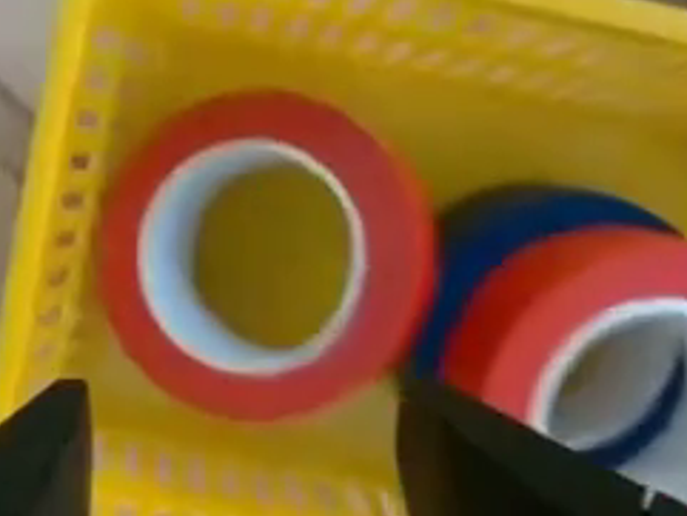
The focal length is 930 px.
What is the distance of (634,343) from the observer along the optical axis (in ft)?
0.65

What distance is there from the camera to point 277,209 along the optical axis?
0.673ft

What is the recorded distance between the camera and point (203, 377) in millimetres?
157

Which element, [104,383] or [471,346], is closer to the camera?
[471,346]

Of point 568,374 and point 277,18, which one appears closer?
point 277,18

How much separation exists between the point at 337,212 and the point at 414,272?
0.170 feet

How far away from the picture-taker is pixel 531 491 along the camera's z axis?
0.08 m

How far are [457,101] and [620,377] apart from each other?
0.07m

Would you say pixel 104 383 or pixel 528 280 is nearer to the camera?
pixel 528 280

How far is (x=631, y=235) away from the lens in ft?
0.57

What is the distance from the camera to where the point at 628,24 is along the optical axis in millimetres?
155

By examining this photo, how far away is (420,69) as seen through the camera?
0.20m

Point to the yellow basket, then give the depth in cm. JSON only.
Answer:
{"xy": [69, 192], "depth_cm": 15.3}

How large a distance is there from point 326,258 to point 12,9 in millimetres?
87

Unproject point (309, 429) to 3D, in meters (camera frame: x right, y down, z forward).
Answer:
(-0.008, 0.039, 0.212)

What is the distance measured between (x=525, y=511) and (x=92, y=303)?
0.426 ft

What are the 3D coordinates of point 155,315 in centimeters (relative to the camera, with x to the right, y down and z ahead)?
(-3.2, 1.0, 15.3)

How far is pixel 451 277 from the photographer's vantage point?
0.602ft
